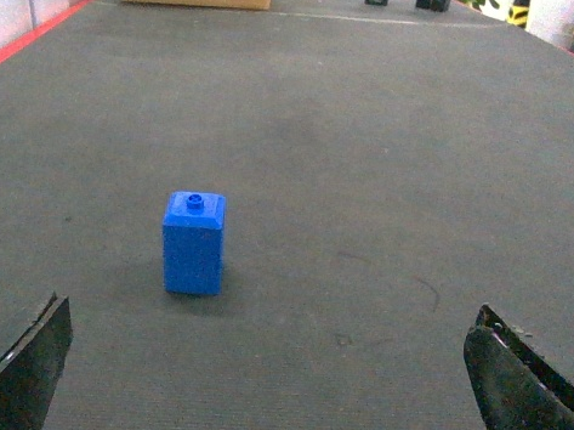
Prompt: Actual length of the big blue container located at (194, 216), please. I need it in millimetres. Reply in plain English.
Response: The physical length of the big blue container located at (194, 216) comes to roughly 82 mm.

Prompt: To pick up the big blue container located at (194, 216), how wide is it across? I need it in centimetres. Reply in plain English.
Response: The real width of the big blue container located at (194, 216) is roughly 4.4 cm.

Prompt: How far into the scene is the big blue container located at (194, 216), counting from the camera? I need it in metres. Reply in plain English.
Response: The camera sees the big blue container located at (194, 216) at a depth of 0.366 m.

